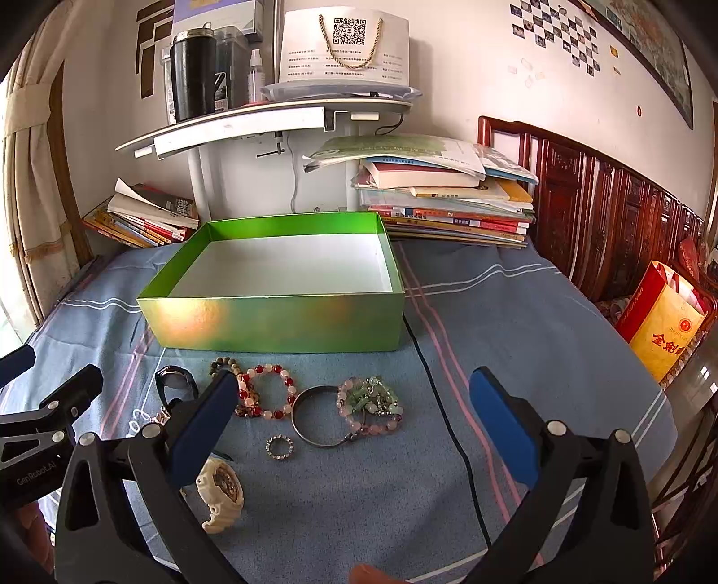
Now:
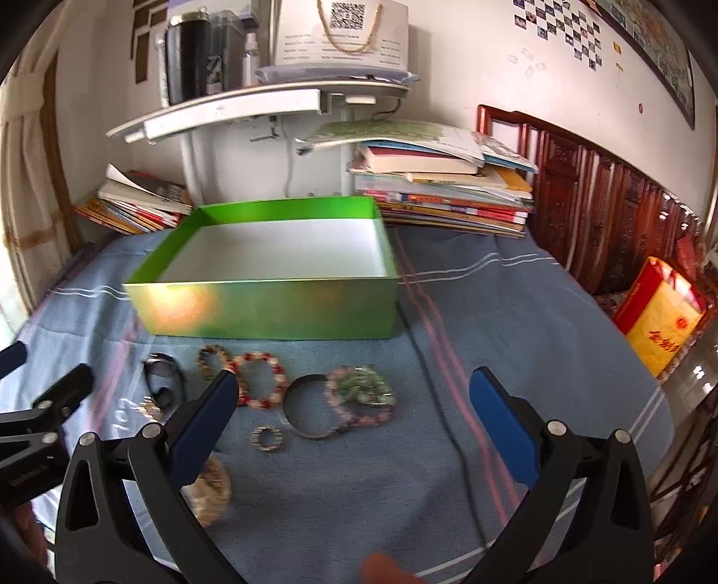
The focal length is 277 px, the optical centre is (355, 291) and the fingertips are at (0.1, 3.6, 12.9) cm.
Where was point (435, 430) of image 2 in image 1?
[442, 438]
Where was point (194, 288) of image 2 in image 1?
[205, 303]
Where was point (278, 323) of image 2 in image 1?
[288, 337]
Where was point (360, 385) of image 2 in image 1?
[368, 395]
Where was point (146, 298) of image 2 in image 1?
[157, 312]
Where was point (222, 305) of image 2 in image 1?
[232, 319]
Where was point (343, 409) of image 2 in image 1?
[353, 419]
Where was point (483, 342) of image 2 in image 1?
[487, 352]
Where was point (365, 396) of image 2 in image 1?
[373, 406]
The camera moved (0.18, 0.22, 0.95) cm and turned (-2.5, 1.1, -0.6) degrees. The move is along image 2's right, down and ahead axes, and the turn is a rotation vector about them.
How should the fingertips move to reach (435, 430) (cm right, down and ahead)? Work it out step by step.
Same point in image 1: (442, 438)
Lens distortion: too large to triangulate
Depth by eye ~ 19.0 cm
Right of the camera ~ 6.3 cm
Down from the camera ~ 10.8 cm
From the fingertips = (right, down, depth) - fingertips = (6.3, 10.8, 19.0) - (0.1, 3.6, 12.9) = (6.2, 7.2, 6.1) cm
Between the fingers? no
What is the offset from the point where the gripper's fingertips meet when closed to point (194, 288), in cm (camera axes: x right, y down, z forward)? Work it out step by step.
Same point in image 1: (205, 303)
Lens distortion: too large to triangulate
Depth by eye ~ 21.5 cm
Right of the camera ~ -14.2 cm
Down from the camera ~ -0.3 cm
From the fingertips = (right, down, depth) - fingertips = (-14.2, -0.3, 21.5) - (0.1, 3.6, 12.9) = (-14.3, -3.9, 8.6) cm
Between the fingers? no
